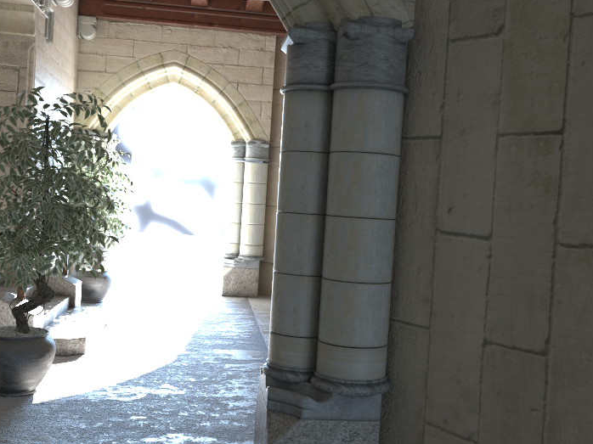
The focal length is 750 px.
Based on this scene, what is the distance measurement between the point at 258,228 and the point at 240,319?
5.90 feet

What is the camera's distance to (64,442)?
3247mm

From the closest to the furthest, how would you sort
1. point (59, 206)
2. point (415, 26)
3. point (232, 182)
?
point (415, 26) < point (59, 206) < point (232, 182)

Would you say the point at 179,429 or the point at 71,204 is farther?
the point at 71,204

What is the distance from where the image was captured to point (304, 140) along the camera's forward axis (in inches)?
110

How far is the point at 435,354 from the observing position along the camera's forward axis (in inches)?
104

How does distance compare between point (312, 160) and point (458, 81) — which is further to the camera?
point (312, 160)

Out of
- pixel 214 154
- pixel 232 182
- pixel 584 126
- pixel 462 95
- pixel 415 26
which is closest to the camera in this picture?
pixel 584 126

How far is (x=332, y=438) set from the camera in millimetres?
2680

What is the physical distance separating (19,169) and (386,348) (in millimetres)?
2193

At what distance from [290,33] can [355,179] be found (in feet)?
1.95

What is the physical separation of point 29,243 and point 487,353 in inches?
93.5

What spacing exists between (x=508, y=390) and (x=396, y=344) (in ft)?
1.73

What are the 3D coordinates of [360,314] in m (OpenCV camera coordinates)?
(0.23, 0.33, 2.67)

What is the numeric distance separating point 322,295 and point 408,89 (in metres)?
0.82

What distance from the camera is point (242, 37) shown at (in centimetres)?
838

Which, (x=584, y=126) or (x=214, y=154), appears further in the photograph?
(x=214, y=154)

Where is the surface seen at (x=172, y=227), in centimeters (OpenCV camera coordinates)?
(-168, 8, 1020)

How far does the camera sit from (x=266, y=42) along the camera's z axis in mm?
8414

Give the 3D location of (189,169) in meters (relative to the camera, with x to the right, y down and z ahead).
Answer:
(-1.45, -0.71, 10.20)

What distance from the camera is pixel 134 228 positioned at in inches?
399

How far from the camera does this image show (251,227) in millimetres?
8430

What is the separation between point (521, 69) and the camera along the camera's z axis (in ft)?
7.83
